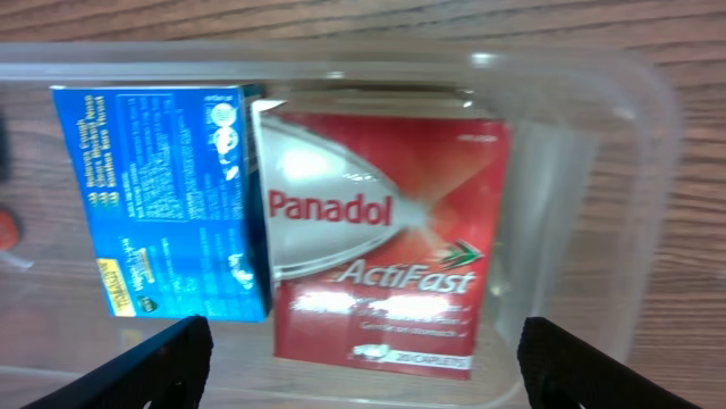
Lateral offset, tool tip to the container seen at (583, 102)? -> right: 9.9 cm
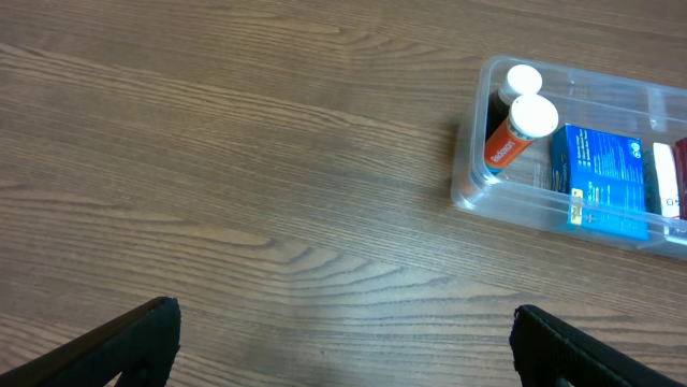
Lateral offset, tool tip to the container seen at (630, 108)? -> right: 27.8 cm
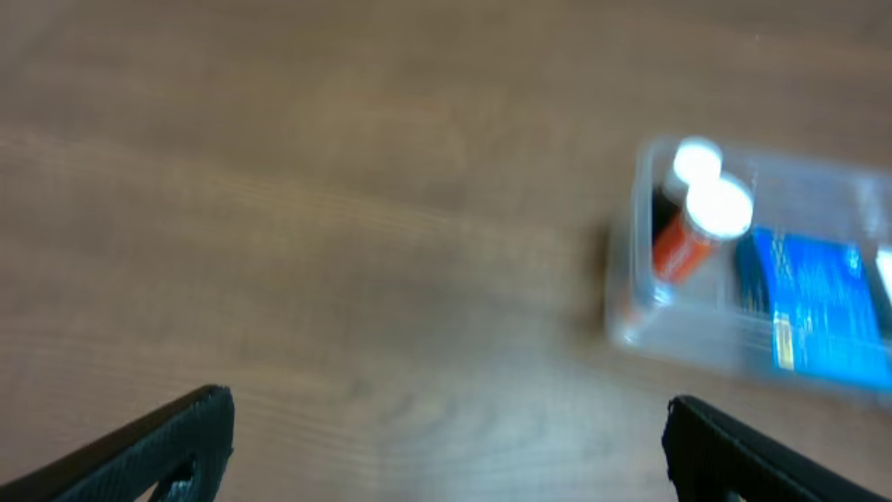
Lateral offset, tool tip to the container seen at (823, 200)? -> right: 27.5 cm
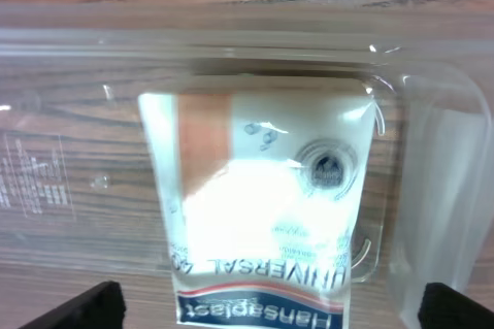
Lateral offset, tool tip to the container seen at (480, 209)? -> right: 10.6 cm
